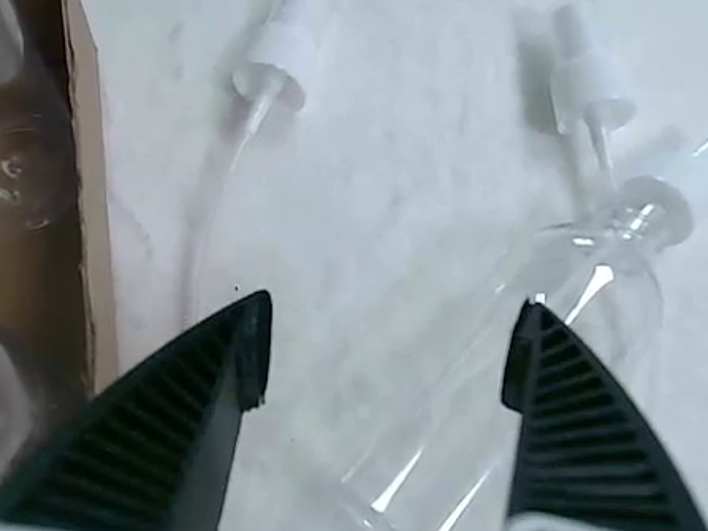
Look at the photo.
From the lens, pixel (34, 344) is about 20.1 cm away.
The cardboard box at (84, 146) appears at a camera distance of 17.8 cm.
The segment joining pixel (477, 324) and the cardboard box at (84, 146) has a length of 12.4 cm.
A straight line from pixel (34, 344) to pixel (640, 205) would be 18.8 cm long.
A straight line from pixel (493, 395) to pixel (282, 347) would be 6.3 cm long.
How much farther pixel (493, 395) is than pixel (110, 488) from the camera: 12.5 cm.
distance from pixel (103, 89) to pixel (110, 488) is roughly 18.2 cm
From the lens, pixel (103, 89) is about 23.7 cm away.
